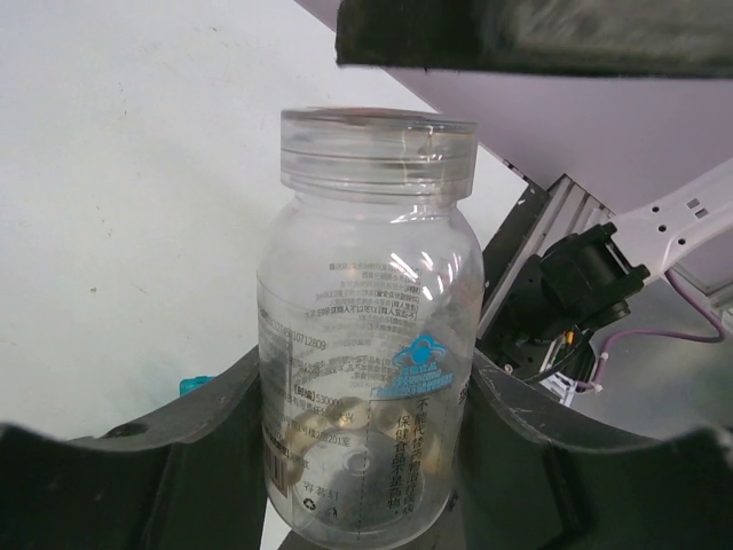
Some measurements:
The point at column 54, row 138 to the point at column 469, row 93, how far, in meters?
about 0.564 m
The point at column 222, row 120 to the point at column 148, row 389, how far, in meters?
about 0.321 m
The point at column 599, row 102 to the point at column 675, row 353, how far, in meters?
about 0.360 m
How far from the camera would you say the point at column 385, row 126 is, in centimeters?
about 7.9 cm
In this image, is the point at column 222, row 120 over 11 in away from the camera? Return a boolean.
true
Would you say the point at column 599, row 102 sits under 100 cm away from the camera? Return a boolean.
true
